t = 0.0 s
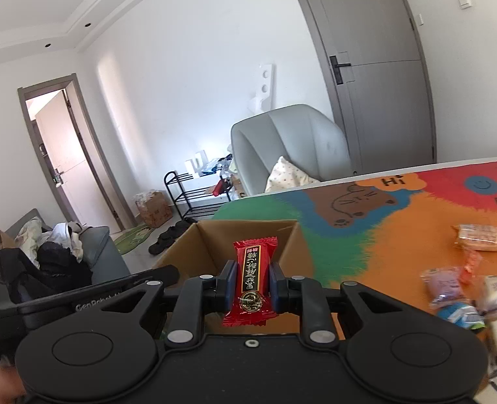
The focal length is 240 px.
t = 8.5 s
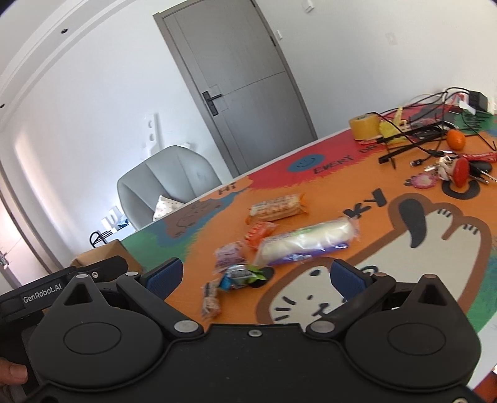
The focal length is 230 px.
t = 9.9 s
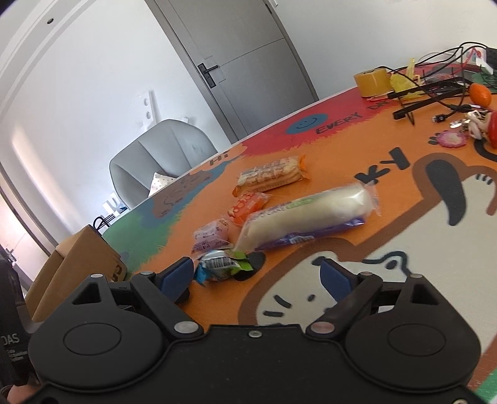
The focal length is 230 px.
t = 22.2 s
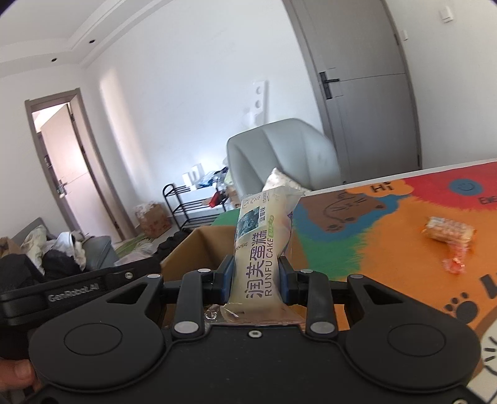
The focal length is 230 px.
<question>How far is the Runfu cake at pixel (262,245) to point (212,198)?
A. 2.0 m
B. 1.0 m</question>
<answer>A</answer>
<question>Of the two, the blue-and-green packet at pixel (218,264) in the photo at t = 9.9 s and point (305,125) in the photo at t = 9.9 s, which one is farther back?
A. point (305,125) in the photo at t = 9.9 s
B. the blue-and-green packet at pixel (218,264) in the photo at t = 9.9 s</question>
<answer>A</answer>
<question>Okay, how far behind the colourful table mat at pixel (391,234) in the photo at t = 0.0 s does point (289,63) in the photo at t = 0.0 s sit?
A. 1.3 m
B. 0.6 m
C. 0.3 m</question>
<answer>A</answer>
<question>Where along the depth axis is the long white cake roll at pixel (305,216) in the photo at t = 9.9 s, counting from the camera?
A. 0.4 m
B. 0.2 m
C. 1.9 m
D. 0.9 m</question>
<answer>B</answer>
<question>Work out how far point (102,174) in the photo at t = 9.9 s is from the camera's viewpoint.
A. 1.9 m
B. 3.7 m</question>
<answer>A</answer>
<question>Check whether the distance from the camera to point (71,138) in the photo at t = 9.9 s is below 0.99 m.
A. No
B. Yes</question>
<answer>A</answer>
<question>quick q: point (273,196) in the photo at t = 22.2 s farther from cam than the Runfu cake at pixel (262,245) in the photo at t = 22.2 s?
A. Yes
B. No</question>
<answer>A</answer>
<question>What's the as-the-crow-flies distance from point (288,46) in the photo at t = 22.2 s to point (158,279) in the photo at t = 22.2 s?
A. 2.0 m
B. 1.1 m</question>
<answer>A</answer>
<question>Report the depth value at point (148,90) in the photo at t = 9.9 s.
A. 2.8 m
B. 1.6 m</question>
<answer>B</answer>
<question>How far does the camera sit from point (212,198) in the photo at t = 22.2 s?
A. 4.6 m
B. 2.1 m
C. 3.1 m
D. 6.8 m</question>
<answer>B</answer>
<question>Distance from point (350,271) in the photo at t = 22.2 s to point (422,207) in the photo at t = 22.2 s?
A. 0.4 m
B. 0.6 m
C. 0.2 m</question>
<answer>C</answer>
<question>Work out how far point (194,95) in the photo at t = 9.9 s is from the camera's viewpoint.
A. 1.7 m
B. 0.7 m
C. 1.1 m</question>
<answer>A</answer>
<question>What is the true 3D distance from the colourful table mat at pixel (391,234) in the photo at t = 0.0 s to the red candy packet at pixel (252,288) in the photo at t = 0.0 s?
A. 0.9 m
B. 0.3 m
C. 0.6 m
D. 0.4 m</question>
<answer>B</answer>
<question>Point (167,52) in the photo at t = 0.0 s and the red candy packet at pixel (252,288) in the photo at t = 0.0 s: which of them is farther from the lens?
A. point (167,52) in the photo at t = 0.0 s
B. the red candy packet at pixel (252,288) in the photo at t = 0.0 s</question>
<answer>A</answer>
